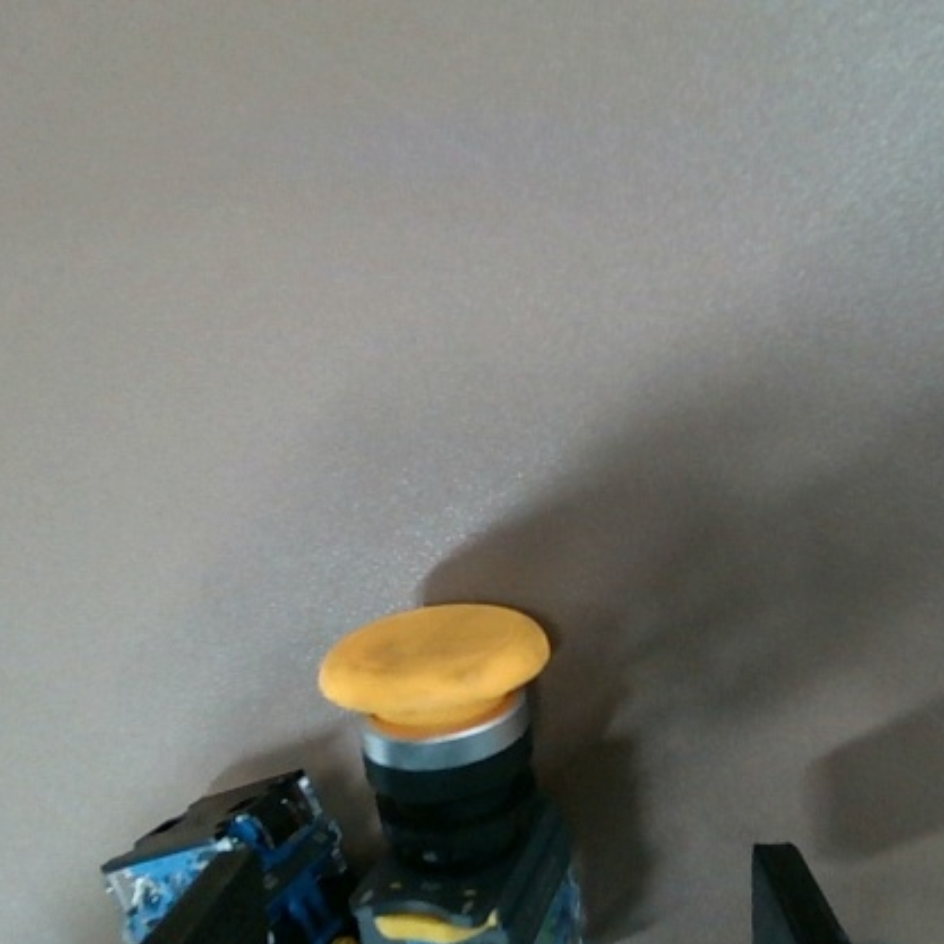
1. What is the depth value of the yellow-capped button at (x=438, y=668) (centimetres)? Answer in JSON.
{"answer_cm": 13.9}
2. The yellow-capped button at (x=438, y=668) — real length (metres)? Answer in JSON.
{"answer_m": 0.036}
